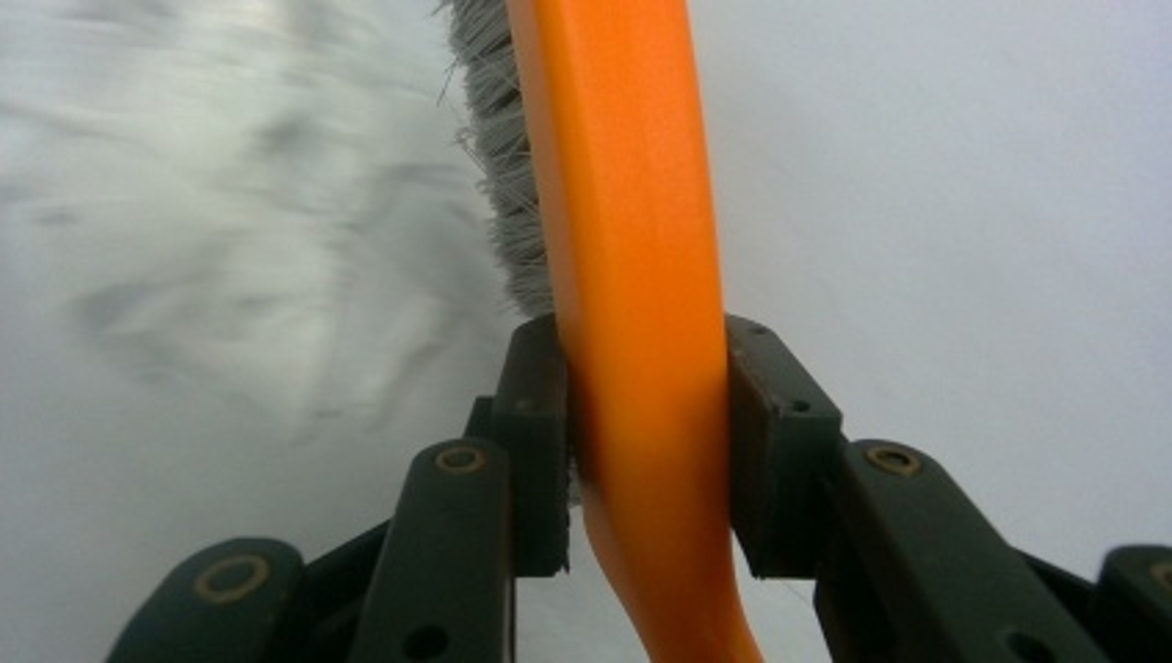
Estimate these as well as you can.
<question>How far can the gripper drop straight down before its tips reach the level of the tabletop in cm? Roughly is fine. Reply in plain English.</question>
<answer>I'd estimate 7 cm.</answer>
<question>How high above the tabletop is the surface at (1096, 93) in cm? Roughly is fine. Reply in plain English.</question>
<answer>It's 0 cm up.</answer>
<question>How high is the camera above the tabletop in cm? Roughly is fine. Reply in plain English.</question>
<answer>It's 18 cm up.</answer>
